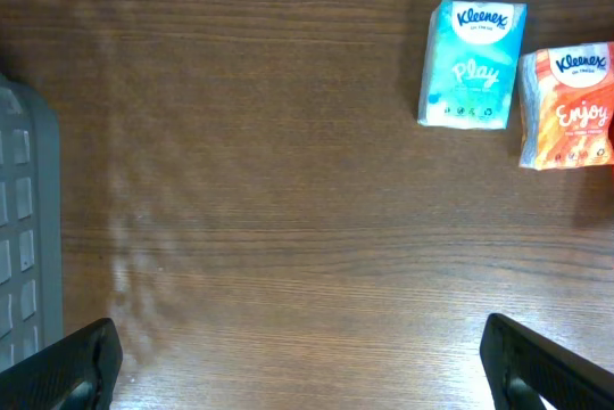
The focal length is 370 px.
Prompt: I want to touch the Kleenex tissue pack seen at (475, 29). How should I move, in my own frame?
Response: Estimate: 0.106 meters right, 0.071 meters up and 0.180 meters forward.

